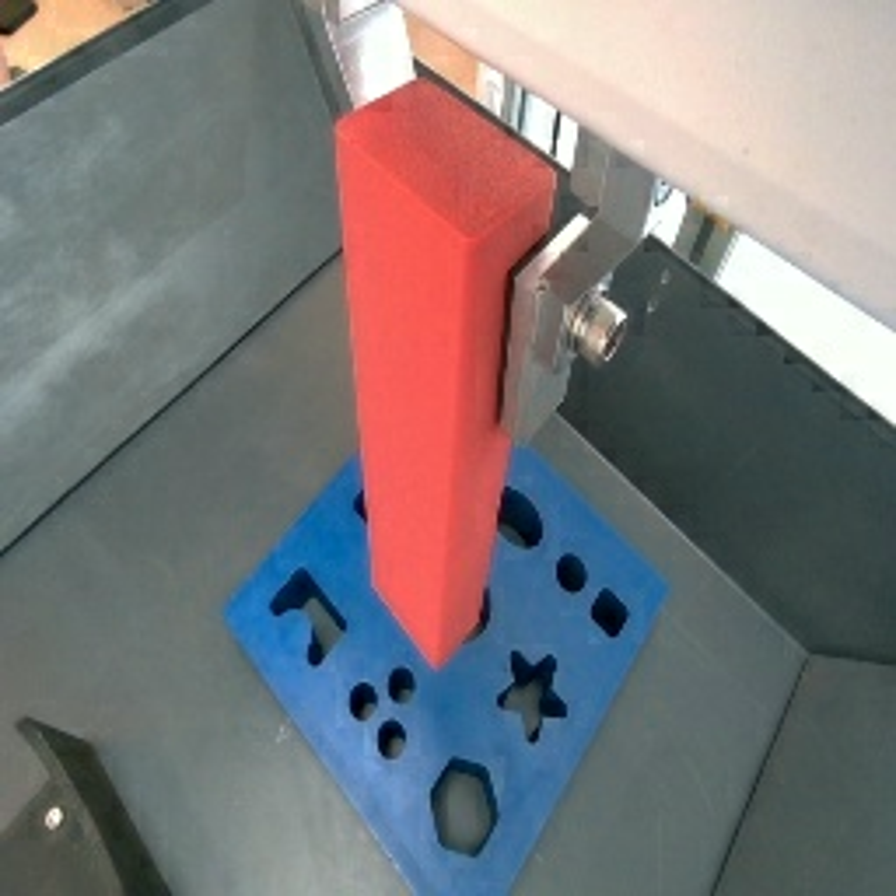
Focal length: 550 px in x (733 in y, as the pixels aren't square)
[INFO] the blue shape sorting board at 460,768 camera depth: 0.365 m
